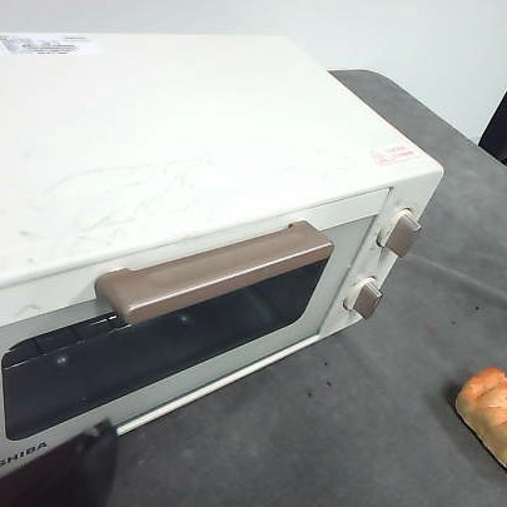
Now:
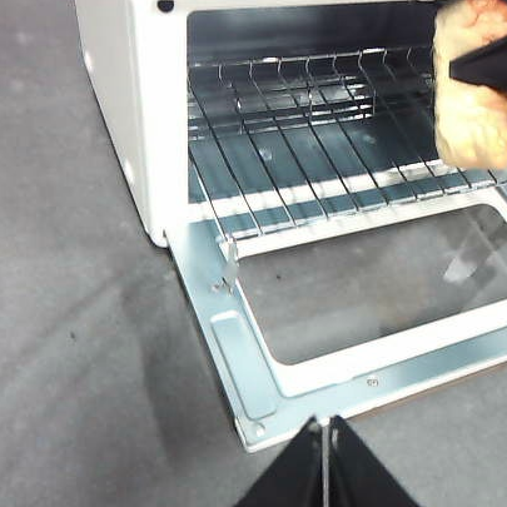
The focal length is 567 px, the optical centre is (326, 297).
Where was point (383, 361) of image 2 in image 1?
out of view
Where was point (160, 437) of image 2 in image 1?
out of view
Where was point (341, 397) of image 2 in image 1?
out of view
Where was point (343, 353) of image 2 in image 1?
out of view
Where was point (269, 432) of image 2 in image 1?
out of view
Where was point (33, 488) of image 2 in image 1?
out of view
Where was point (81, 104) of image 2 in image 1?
out of view
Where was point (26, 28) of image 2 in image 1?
out of view
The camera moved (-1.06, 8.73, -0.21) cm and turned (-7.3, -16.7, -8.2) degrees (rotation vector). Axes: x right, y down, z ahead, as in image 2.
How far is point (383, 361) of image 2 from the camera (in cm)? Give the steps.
In image 1: out of view, so can't triangulate
Depth by eye ≈ 34.7 cm
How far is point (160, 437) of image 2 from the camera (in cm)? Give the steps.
In image 1: out of view, so can't triangulate
Depth by eye ≈ 33.8 cm
